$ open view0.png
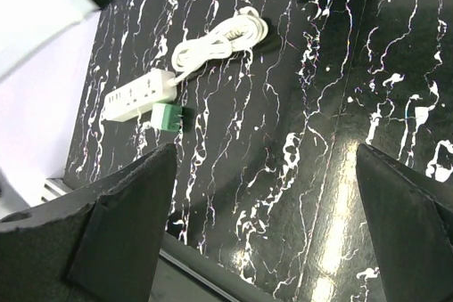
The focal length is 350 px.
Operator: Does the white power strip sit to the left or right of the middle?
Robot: left
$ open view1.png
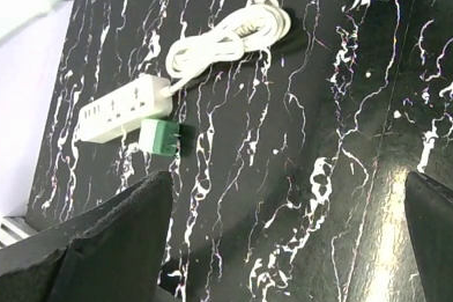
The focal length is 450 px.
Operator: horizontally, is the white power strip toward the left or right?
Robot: left
